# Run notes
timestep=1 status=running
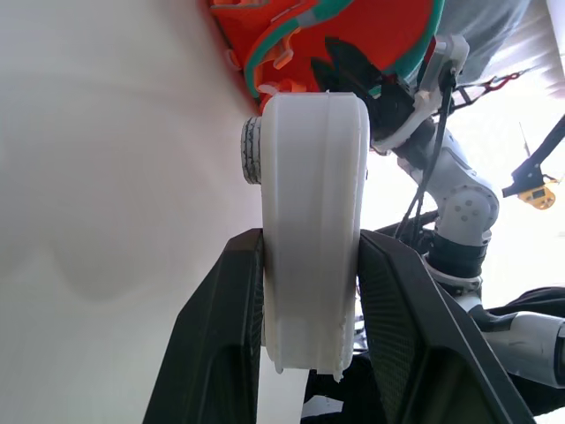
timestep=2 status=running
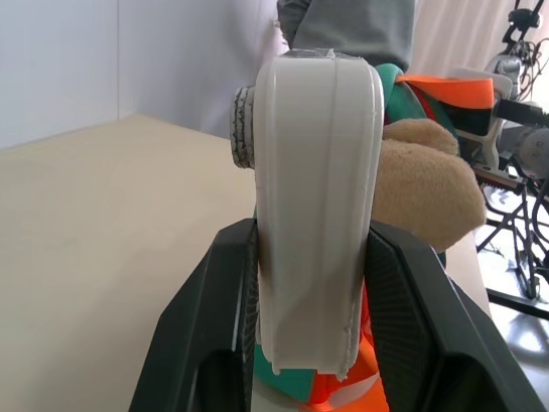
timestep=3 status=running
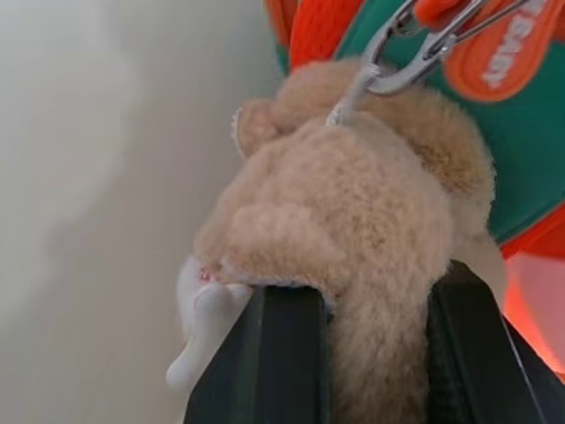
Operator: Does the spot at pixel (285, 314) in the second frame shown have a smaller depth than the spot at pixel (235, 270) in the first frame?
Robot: no
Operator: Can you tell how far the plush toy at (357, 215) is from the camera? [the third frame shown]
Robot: 0.075 m
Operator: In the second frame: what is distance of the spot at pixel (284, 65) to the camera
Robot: 0.082 m
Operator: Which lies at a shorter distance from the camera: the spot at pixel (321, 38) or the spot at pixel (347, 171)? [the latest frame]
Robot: the spot at pixel (347, 171)
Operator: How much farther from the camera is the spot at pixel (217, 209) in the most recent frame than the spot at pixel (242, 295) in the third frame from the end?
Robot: 0.034 m
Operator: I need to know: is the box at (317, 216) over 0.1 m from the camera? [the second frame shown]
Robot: no
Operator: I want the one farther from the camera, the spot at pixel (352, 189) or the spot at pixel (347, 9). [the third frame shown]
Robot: the spot at pixel (347, 9)
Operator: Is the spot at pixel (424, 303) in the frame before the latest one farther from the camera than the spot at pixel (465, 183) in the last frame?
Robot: no
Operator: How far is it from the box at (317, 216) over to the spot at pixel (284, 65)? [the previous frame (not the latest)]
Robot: 0.032 m
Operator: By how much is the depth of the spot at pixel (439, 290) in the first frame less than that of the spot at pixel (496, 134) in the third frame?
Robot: 0.026 m
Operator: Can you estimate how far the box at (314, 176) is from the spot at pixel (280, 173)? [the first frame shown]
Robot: 0.008 m
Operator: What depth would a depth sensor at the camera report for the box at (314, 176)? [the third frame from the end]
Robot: 0.081 m
